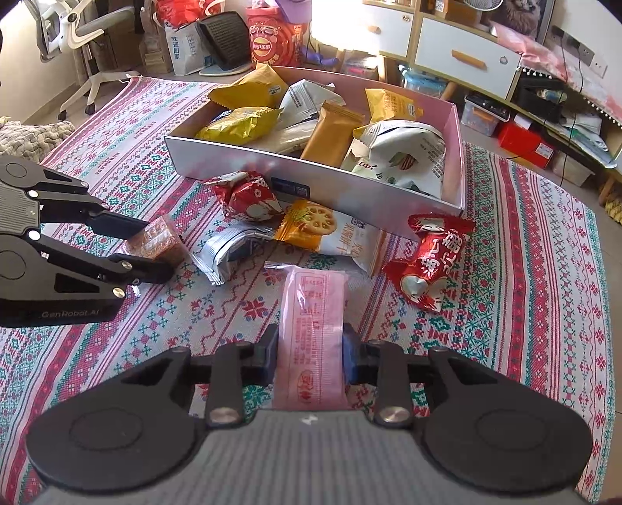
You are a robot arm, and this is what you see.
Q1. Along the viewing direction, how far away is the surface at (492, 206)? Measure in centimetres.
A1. 23.9 centimetres

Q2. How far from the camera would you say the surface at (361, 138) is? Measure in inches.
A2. 7.6 inches

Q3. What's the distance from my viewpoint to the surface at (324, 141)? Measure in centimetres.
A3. 23.3 centimetres

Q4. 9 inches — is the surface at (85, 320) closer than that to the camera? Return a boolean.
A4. true

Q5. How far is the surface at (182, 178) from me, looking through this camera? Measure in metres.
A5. 0.253 metres

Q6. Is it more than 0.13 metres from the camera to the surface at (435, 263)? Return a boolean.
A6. true

